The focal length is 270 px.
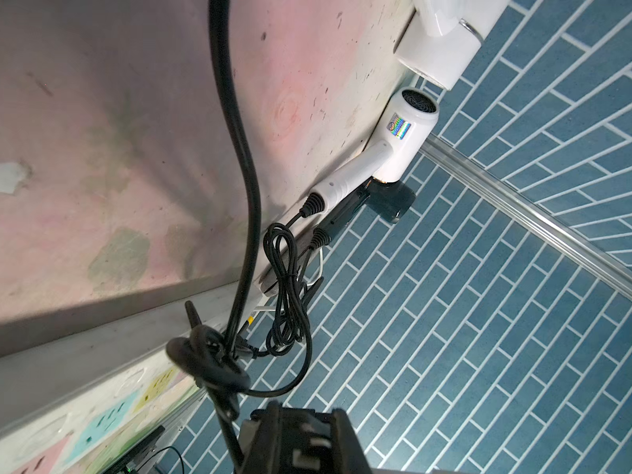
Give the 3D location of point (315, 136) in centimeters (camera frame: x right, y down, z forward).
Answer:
(-0.1, -8.2, 23.9)

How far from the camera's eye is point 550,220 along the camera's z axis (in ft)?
2.035

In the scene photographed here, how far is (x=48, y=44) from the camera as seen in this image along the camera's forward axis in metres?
0.060

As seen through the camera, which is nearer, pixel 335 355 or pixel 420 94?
pixel 420 94

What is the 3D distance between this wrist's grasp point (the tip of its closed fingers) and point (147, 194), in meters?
0.101

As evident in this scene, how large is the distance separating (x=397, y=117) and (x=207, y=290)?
324 mm

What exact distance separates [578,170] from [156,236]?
0.633 metres

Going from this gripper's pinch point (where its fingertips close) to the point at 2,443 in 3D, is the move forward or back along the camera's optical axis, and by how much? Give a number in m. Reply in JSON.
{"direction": "back", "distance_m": 0.017}

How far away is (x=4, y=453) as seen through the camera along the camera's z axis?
0.254 ft

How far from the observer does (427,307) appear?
0.625 metres

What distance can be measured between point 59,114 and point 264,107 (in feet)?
0.308

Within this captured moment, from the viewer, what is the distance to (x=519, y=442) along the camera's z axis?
59.1 cm

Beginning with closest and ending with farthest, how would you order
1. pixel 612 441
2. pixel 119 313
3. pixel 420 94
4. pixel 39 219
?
pixel 39 219 → pixel 119 313 → pixel 420 94 → pixel 612 441

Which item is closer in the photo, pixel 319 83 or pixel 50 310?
pixel 50 310

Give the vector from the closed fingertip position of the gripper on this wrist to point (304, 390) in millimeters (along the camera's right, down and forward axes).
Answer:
(-22, 289, 523)

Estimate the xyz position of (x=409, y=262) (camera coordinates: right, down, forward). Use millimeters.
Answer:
(217, 60, 637)

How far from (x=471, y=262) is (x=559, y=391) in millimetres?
319

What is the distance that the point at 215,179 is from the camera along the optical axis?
0.483 feet

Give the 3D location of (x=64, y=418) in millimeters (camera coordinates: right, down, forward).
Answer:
(-102, 69, 96)

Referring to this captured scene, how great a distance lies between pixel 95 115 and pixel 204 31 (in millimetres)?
44

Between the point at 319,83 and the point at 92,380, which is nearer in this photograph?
the point at 92,380

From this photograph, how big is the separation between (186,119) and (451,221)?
65.1cm

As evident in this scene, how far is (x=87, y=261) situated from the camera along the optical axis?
0.103 metres

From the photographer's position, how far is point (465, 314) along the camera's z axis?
621mm

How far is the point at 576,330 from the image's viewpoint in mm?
615

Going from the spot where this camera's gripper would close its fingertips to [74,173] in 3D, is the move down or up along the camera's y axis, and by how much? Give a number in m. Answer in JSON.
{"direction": "up", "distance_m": 0.075}

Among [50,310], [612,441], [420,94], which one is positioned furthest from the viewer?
[612,441]
